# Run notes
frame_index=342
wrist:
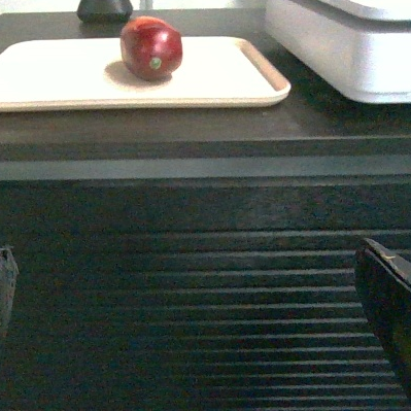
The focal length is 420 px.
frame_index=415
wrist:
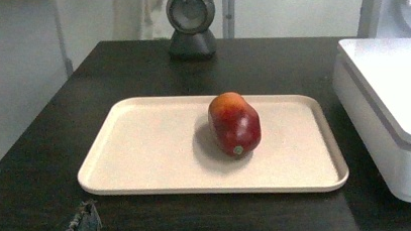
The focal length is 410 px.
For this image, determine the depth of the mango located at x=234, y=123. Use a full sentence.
The mango located at x=234, y=123 appears at a camera distance of 47.4 cm.

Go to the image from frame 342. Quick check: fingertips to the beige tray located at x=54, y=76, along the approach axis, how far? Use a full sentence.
The remaining forward travel before the fingers are even with the beige tray located at x=54, y=76 is 37.3 cm.

